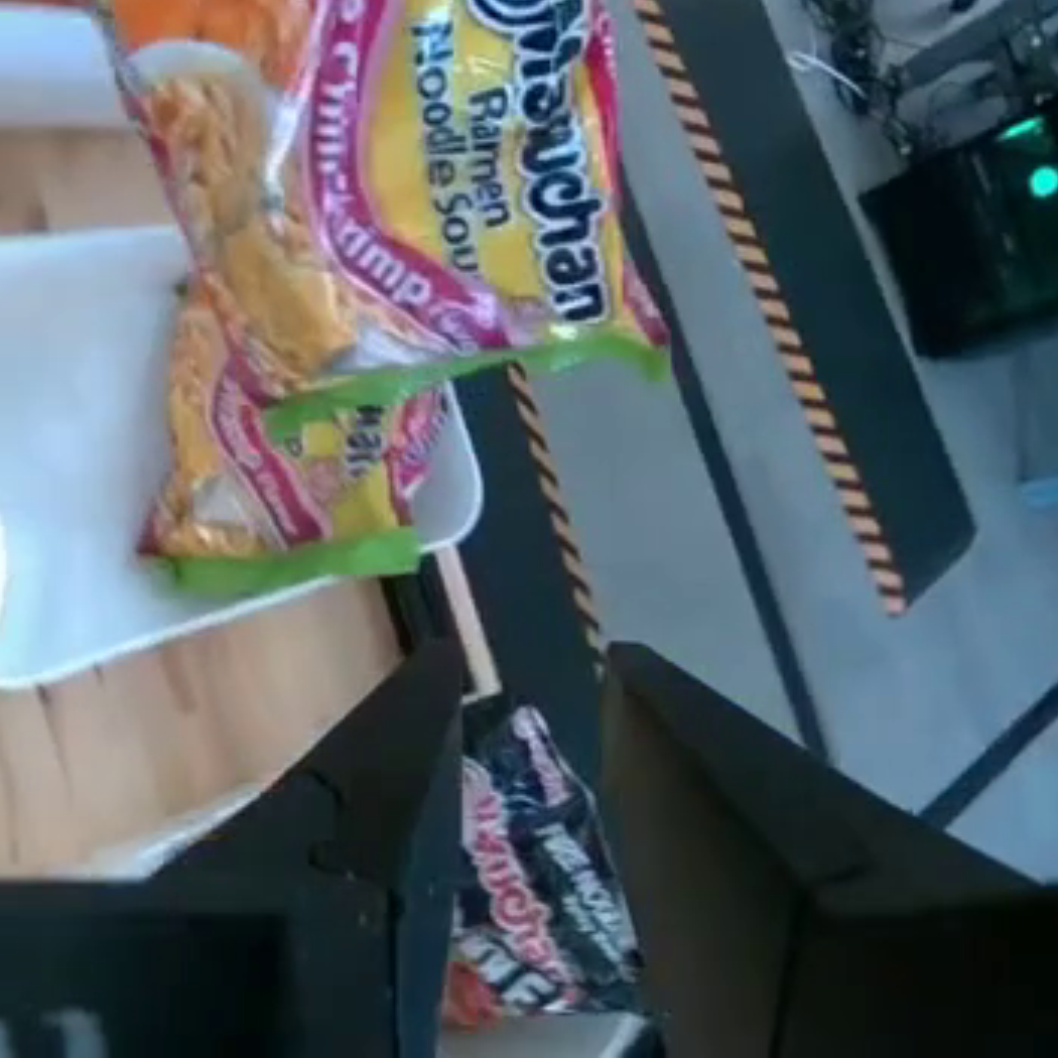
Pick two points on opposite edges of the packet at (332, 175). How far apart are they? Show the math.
Real span ≈ 9.6 cm
Endpoints: (174, 201), (616, 130)
Apparent span = √((616 - 174)² + (201 - 130)²) = 448 px
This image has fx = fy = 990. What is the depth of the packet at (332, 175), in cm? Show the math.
Depth = focal length · real span / apparent span = 990 · 9.6 / 448 = 21.2 cm
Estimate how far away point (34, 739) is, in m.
0.336
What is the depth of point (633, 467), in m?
1.744
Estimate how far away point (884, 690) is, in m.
2.032
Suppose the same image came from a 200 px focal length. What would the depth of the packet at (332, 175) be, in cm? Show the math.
Depth = focal length · real span / apparent span = 200 · 9.6 / 448 = 4.3 cm
